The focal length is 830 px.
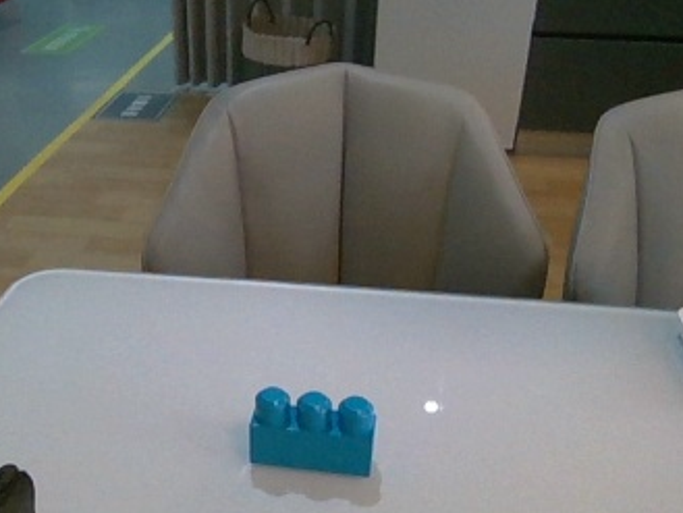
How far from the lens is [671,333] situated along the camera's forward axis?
0.85m

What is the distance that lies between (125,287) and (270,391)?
0.34 metres

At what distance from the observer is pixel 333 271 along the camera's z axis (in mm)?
1019

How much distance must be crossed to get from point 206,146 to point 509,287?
1.266 ft

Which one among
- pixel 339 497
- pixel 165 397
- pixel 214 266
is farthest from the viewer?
pixel 214 266

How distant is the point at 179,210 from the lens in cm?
95.9

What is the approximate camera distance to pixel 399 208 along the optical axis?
38.74 inches

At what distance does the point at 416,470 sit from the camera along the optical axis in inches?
25.40

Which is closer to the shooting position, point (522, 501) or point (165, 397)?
point (522, 501)

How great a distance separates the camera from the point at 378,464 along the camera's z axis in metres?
0.65

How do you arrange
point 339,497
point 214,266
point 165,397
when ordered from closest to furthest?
point 339,497 < point 165,397 < point 214,266

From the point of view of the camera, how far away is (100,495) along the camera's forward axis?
0.60 meters

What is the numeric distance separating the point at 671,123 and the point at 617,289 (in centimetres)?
20.3

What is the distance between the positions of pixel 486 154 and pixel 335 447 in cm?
46.5

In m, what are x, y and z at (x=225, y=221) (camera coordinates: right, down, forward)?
(-0.137, -0.041, 0.973)

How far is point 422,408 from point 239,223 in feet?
1.22

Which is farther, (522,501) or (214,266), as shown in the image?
(214,266)

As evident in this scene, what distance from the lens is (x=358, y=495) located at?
61.7cm

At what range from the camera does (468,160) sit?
96.7cm

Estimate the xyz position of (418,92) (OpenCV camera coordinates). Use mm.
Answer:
(87, -186, 973)

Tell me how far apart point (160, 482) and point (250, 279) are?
16.46 inches

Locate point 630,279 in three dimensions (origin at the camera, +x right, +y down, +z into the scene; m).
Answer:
(0.338, 0.028, 0.993)
